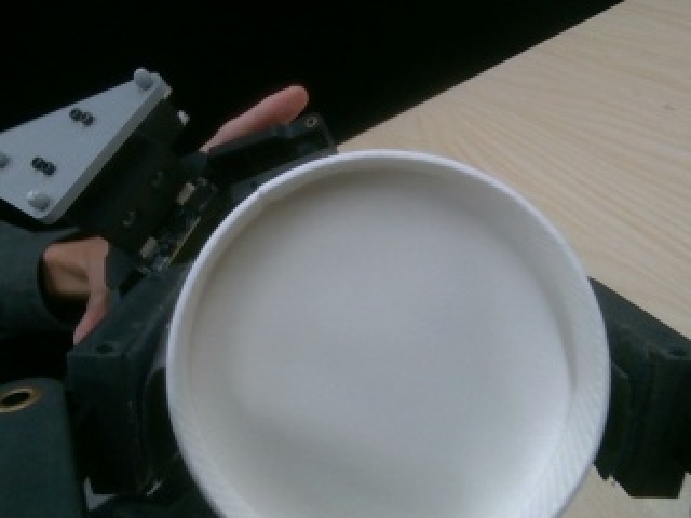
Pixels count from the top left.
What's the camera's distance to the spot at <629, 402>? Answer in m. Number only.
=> 0.073
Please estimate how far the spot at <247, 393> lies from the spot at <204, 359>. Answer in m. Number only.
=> 0.009
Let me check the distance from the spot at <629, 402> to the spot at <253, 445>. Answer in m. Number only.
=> 0.058
